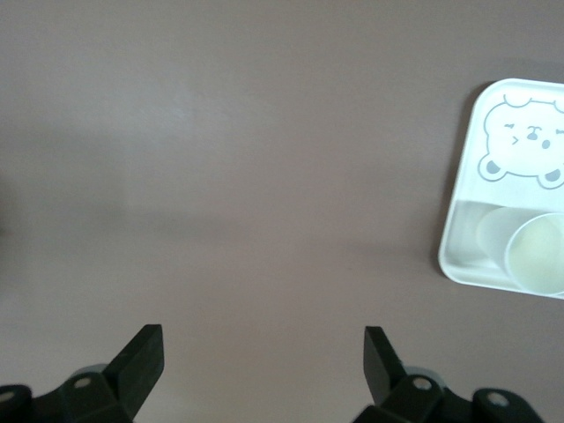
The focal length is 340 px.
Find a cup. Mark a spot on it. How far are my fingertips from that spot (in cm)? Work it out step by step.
Where the fingertips would meet: pixel (263, 344), depth ≈ 16.4 cm
Cup: pixel (506, 235), depth ≈ 31.3 cm
Forward = object depth - fingertip depth = 31.3 - 16.4 = 14.9 cm
Right of the fingertips ≈ 21.5 cm
Down from the fingertips ≈ -4.3 cm
Straight-line distance = sqrt(forward^2 + right^2 + down^2) = sqrt(14.9^2 + 21.5^2 + (-4.3)^2) = 26.5 cm
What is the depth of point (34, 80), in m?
0.399
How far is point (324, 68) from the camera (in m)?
0.366
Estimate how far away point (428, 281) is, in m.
0.401
